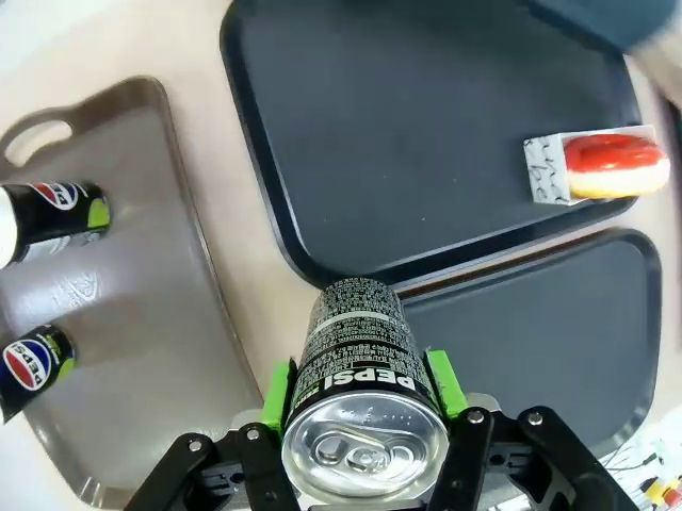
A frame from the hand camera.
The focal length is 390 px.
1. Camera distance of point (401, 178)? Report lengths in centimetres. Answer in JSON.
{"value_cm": 28.4}
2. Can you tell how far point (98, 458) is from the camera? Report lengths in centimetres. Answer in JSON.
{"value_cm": 33.0}
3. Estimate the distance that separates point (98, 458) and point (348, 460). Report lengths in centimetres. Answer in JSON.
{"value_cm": 38.6}
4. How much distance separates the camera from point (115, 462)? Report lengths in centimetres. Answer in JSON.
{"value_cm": 33.1}
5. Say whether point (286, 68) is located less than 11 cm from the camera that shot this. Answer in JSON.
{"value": false}
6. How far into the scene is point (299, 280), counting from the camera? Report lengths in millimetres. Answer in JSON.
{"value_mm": 300}
